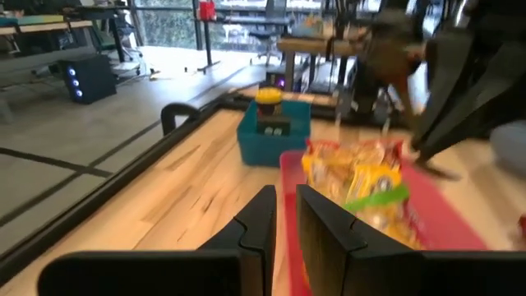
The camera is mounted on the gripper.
TCP to the teal bin at (261,147) along tool axis:
33.1 cm
the teal bin at (261,147) side-to-side offset:
left 1.6 cm
